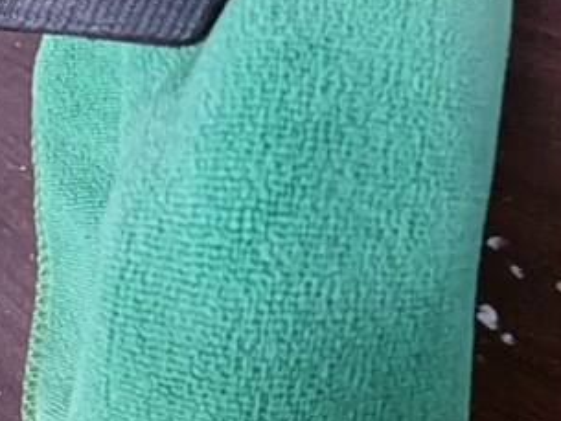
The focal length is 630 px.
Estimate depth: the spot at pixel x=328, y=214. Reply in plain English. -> I'd estimate 87 millimetres.
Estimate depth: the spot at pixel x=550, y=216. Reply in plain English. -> I'd estimate 117 millimetres.
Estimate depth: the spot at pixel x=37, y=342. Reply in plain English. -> I'd estimate 168 millimetres.
